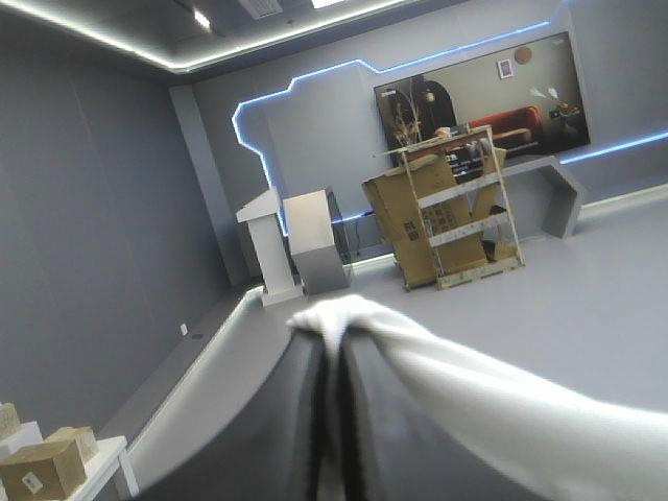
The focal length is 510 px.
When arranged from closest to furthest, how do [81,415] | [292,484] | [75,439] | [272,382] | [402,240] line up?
[292,484] < [272,382] < [75,439] < [81,415] < [402,240]

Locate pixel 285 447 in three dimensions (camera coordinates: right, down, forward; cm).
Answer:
(-0.6, 3.0, 7.0)

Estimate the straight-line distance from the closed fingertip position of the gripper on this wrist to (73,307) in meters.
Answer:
3.384

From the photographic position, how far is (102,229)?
3.629 metres

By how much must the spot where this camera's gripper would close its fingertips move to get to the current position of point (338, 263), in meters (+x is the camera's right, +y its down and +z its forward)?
(0.080, 0.335, 4.739)

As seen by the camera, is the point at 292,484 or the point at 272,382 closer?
the point at 292,484

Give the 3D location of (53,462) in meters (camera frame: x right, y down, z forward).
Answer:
(-0.831, 0.718, 1.570)

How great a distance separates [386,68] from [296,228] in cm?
191.9

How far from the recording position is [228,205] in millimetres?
5789

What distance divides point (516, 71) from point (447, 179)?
169.4 centimetres

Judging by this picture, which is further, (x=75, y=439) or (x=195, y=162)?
(x=195, y=162)

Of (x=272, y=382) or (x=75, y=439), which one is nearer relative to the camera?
(x=272, y=382)

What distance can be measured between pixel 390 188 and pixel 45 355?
107.01 inches

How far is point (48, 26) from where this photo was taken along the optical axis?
11.236ft

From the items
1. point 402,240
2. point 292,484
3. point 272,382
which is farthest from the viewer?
point 402,240

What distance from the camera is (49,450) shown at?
1.647 meters

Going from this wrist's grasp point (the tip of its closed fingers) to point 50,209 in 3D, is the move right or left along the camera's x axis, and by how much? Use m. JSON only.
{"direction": "left", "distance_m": 1.682}

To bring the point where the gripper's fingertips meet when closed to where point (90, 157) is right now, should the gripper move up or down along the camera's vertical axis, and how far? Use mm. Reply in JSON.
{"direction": "up", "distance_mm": 518}

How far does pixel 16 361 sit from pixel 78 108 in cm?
196.8

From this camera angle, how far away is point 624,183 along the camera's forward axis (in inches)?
197.36

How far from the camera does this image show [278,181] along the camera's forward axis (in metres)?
5.594

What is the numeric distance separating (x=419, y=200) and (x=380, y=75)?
5.731ft

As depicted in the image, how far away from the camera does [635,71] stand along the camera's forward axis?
4869 millimetres

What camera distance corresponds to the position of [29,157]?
307.2 centimetres

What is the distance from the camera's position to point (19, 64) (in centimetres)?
322.8

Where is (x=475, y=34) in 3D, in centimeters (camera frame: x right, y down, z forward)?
(143.8, -188.2, 514.5)

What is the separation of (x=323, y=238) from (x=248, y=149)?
1.516 meters
